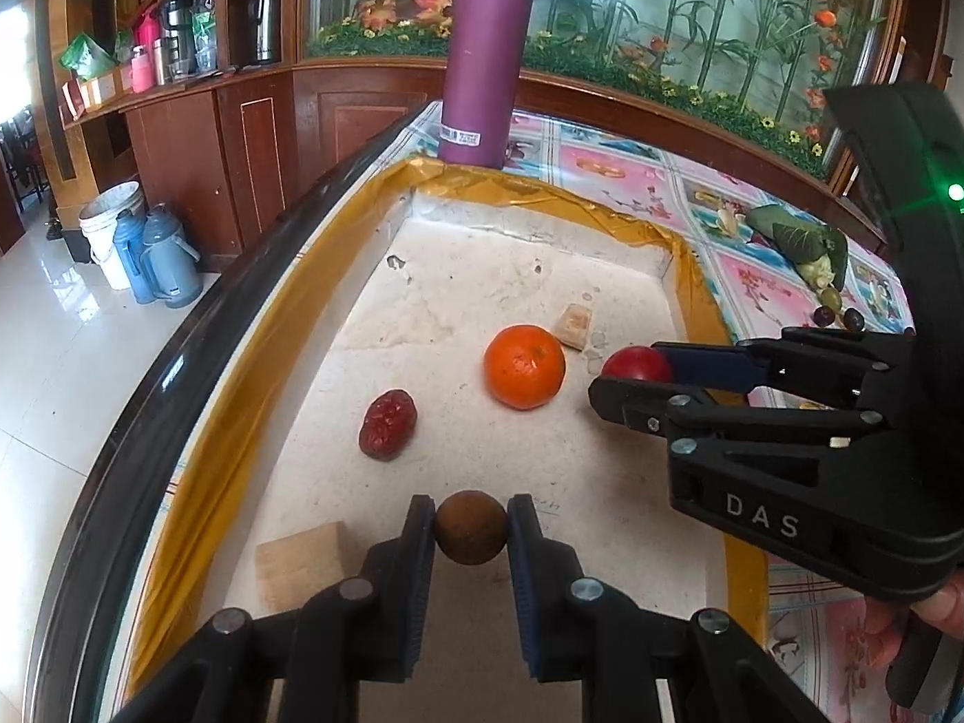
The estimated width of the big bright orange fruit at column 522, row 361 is 3.4 centimetres.
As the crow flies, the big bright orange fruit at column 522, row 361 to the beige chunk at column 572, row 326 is 4.7 centimetres.
